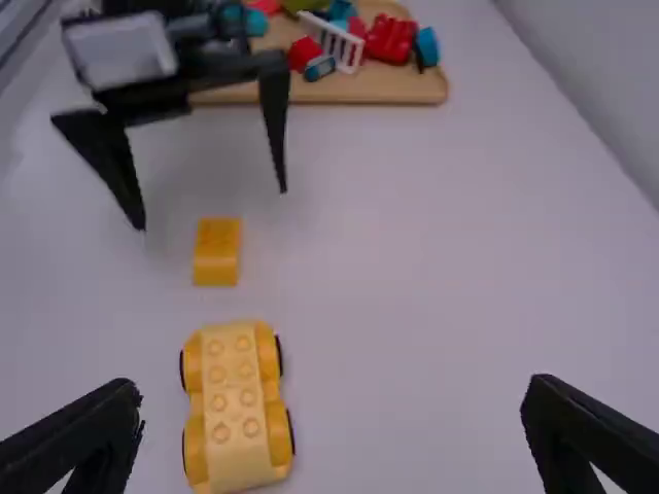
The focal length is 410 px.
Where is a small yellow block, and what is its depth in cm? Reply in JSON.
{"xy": [216, 259], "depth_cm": 29.4}
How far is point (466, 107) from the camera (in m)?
0.489
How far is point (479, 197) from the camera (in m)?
0.395
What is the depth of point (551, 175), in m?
0.427
